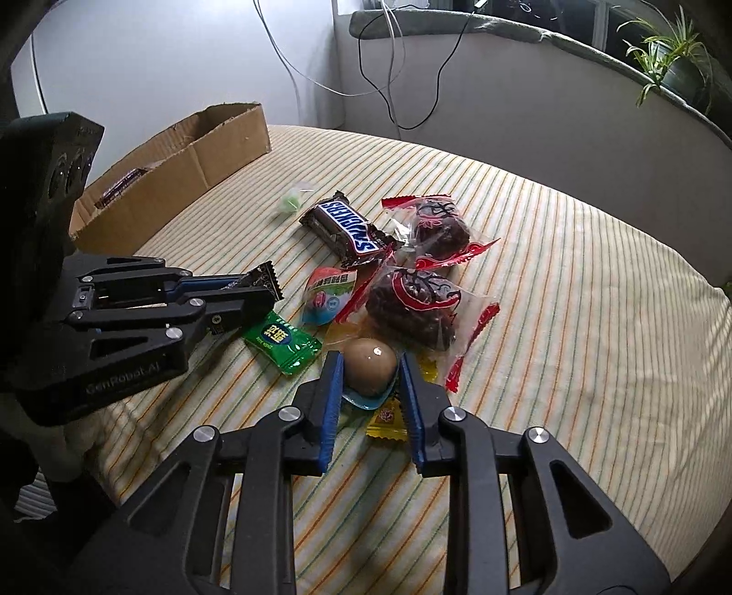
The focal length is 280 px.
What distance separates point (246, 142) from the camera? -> 26.8 cm
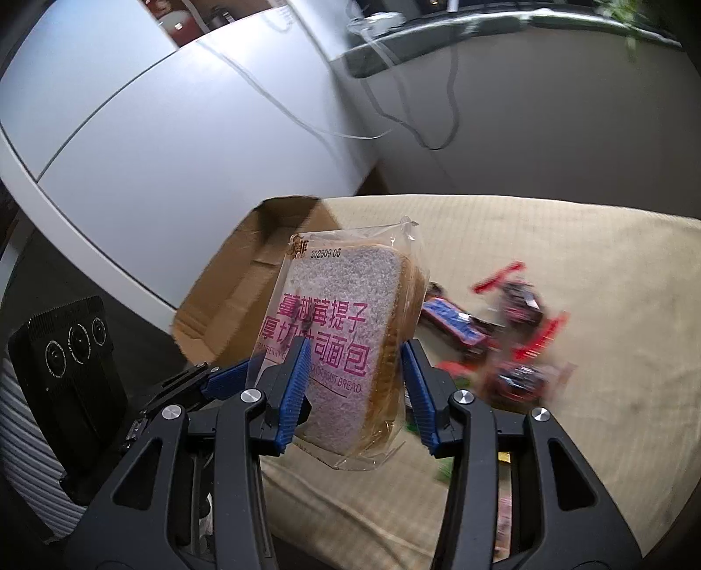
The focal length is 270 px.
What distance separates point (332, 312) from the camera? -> 12.3 cm
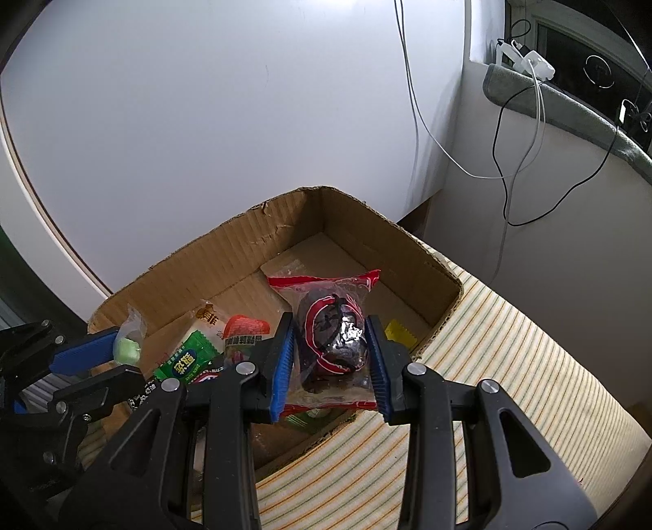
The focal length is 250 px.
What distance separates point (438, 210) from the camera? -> 58.6 cm
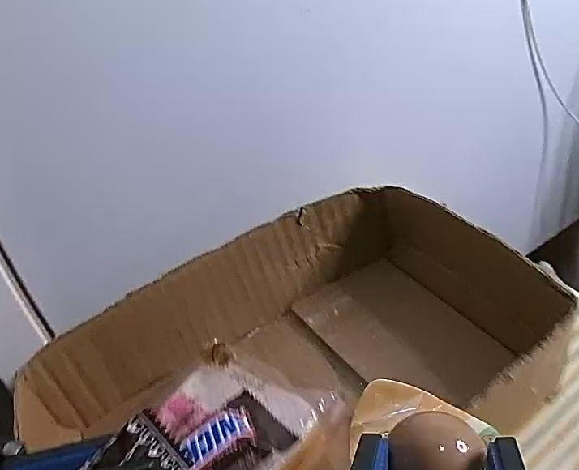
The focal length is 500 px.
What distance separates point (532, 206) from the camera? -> 49.4 cm
